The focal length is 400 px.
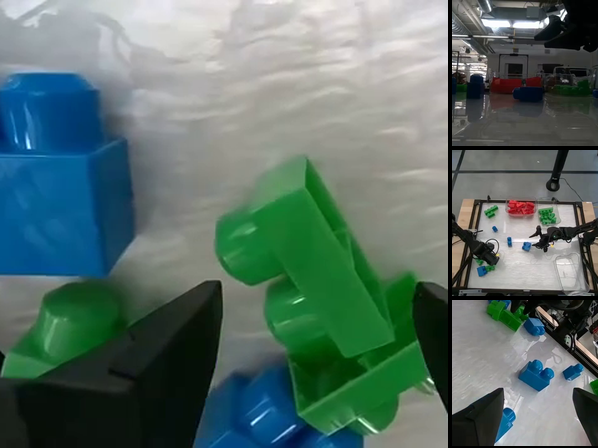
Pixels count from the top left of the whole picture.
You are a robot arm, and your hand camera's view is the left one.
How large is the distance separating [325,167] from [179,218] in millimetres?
55

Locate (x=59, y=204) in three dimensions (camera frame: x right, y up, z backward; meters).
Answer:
(-0.044, 0.005, -0.115)

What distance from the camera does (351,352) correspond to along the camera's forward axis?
122 mm

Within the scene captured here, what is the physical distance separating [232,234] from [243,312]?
0.053 metres

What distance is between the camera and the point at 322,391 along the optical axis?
0.135m

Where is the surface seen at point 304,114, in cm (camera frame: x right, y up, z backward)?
(2.7, 3.7, -13.2)

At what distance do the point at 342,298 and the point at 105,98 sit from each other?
9.7 cm

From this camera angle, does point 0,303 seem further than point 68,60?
Yes

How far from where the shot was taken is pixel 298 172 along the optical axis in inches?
4.65

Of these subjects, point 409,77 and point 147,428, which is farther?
point 409,77

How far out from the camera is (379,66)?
0.408 feet

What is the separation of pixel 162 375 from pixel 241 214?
0.065m

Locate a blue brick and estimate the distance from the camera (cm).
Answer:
[1, 176], 11.1 cm

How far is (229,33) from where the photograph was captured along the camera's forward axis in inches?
4.88

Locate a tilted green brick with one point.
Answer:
[321,292]

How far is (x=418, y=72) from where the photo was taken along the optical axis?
124mm

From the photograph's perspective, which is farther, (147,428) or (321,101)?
(321,101)

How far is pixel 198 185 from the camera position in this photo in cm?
14.4

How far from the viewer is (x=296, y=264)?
0.112 metres
